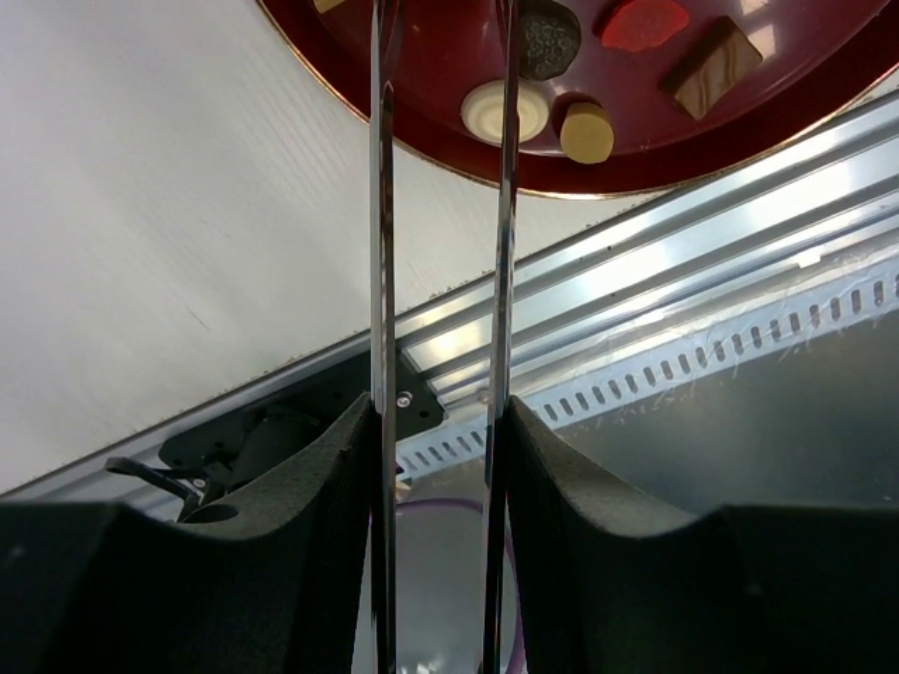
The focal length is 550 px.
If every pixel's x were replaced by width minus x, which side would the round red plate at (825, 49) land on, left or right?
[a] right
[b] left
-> b
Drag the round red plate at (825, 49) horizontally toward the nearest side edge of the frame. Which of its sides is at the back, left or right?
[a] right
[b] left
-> b
